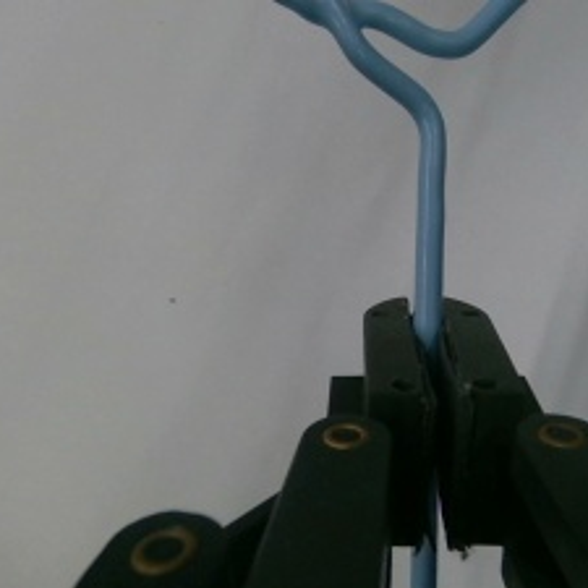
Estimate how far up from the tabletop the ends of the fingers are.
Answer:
Approximately 6.3 cm
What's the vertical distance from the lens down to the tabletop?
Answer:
Approximately 17.1 cm
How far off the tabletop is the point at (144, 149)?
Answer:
Approximately 0.0 cm
